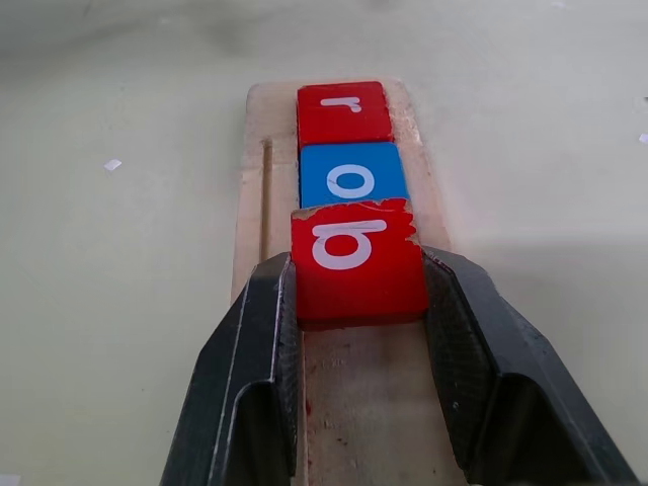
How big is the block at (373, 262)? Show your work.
Real size ≈ 2.9 cm
Opposite edges: (296, 270), (422, 258)
Size in the image = √((422 − 296)² + (270 − 258)²) = 127 px
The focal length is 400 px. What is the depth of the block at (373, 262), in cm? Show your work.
Depth = focal length × real size ÷ size in the image = 400 × 2.9 ÷ 127 = 9.1 cm
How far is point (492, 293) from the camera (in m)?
0.071
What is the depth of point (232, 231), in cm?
12.3
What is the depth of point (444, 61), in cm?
16.6
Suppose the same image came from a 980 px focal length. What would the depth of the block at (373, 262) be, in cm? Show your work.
Depth = focal length × real size ÷ size in the image = 980 × 2.9 ÷ 127 = 22.4 cm
